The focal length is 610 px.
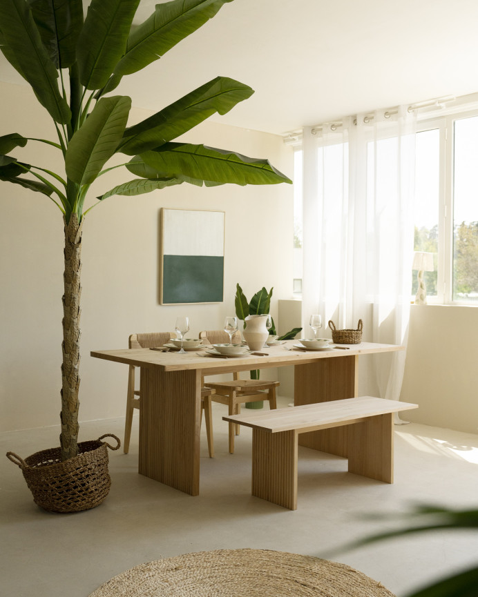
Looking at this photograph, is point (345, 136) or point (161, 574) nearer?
point (161, 574)

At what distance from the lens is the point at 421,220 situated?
5.31 meters

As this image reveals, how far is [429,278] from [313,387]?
64.0 inches

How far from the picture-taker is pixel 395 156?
5.23m

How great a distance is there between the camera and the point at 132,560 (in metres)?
2.54

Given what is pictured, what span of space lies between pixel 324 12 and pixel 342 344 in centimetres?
205

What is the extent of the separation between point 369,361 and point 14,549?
353 centimetres

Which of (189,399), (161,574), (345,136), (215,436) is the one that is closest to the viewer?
(161,574)

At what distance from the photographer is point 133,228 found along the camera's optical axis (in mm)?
5336

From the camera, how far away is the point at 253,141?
612 centimetres

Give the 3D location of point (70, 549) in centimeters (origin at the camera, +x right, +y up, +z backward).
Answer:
(-73, -110, -264)

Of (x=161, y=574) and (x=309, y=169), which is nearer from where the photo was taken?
(x=161, y=574)

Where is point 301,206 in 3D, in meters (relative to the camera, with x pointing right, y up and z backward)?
(0.67, 0.99, -6.44)

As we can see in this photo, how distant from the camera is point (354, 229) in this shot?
5461 millimetres

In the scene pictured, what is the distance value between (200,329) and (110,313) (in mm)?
956

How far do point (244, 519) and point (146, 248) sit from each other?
2993mm

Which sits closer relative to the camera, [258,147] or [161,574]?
[161,574]

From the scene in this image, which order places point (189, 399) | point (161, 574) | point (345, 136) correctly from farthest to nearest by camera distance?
1. point (345, 136)
2. point (189, 399)
3. point (161, 574)

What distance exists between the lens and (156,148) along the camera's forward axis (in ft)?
10.1

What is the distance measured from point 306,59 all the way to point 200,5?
5.16 feet

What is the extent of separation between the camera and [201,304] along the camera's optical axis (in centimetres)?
579

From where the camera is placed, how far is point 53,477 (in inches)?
117

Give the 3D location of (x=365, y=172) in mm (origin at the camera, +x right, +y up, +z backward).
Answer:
(1132, 1123, -5406)
